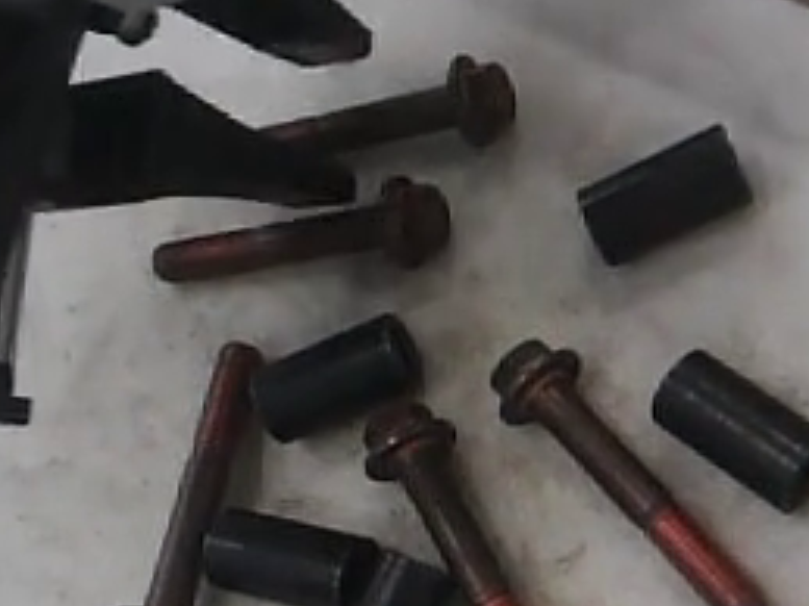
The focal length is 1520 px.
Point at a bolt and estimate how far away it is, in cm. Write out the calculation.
Location: (535, 379)
Edge pixels: (508, 358), (764, 592)
Apparent span = √((764 − 508)² + (592 − 358)²) = 347 px
Actual span ≈ 7.0 cm
Distance from the camera = focal length × actual span ÷ apparent span = 1520 × 7.0 ÷ 347 = 30.7 cm
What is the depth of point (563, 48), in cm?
34.9
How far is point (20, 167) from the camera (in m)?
0.255
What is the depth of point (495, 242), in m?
0.339
